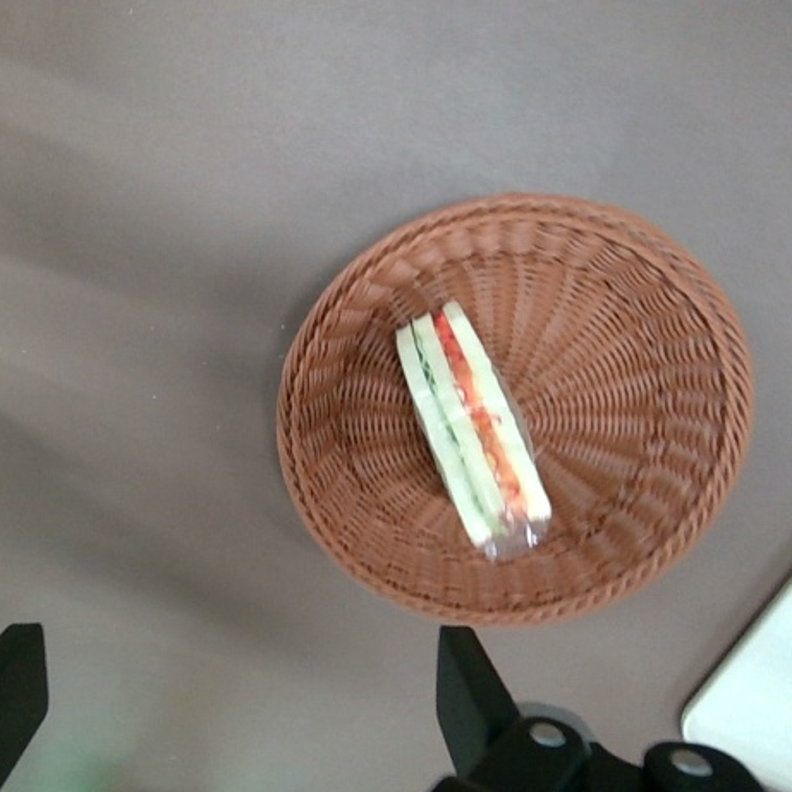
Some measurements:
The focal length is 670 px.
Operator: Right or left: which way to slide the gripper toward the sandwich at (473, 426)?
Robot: Confirmed: right.
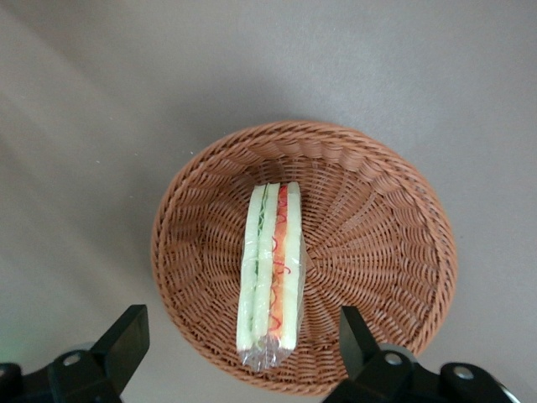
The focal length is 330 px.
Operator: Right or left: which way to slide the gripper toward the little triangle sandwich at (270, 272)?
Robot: Confirmed: right.
